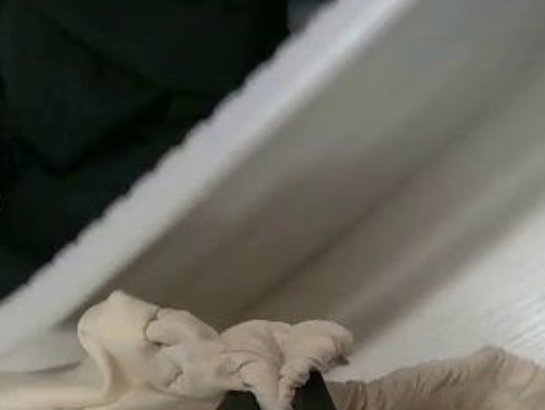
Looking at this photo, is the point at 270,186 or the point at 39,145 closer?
the point at 270,186

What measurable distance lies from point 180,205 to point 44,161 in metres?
0.122

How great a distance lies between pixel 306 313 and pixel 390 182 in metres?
0.076

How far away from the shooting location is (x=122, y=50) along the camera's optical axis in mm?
277

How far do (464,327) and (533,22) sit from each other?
0.128 meters

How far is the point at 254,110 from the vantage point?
0.657 ft

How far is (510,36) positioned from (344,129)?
8.3cm

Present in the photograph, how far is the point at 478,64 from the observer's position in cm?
27.6

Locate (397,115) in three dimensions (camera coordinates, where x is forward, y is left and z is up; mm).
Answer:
(266, -47, 33)

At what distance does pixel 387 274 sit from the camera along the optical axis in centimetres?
32.4

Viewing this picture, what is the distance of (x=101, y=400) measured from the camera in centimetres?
15.5

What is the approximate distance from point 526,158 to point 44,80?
211 millimetres

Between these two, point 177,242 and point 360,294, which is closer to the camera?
point 177,242

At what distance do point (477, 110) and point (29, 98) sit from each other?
0.641 ft

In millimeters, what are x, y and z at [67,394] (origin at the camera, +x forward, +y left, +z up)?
(160, 48, -44)

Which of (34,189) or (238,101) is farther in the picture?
(34,189)

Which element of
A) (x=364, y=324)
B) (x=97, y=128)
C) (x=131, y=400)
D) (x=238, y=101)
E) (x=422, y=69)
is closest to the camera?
(x=131, y=400)

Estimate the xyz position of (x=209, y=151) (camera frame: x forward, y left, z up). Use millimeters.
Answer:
(204, 18, 15)

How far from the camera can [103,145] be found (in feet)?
0.935

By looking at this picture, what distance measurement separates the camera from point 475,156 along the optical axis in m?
0.319

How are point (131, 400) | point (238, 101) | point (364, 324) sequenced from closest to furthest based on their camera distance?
point (131, 400) < point (238, 101) < point (364, 324)

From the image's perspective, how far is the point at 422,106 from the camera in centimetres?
27.3

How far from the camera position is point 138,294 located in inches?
10.57
